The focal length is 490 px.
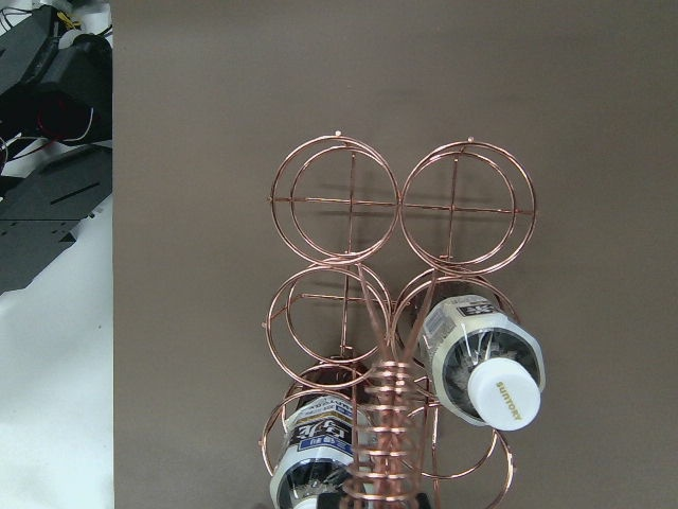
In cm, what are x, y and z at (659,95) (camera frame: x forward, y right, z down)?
(40.5, 26.4, -13.3)

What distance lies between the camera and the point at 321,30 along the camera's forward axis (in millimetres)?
449

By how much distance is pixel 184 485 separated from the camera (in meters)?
0.499

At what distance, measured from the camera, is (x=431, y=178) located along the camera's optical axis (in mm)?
440

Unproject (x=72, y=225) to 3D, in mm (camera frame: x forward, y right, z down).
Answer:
(574, -311, -37)

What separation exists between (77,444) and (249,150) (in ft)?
1.480

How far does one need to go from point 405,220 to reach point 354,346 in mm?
126

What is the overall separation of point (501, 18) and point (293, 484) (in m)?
0.399

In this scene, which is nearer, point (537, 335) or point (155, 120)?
point (537, 335)

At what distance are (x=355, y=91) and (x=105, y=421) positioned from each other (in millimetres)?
500

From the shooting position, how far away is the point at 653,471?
0.422 metres

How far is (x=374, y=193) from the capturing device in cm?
45.0

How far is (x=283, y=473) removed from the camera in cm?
29.0

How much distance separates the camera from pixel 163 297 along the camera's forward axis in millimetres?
490

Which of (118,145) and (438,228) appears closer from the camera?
(438,228)

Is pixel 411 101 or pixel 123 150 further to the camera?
pixel 123 150

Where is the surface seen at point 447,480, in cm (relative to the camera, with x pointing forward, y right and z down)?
(45.2, 9.9, 20.5)

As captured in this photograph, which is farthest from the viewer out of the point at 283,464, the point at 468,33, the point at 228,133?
the point at 228,133

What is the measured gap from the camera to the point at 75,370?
623 mm

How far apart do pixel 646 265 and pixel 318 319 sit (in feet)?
0.945

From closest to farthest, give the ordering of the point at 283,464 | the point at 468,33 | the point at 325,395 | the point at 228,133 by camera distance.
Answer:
the point at 283,464
the point at 325,395
the point at 468,33
the point at 228,133

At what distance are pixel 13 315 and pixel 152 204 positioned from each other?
0.310 meters

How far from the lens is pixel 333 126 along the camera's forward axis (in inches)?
17.80
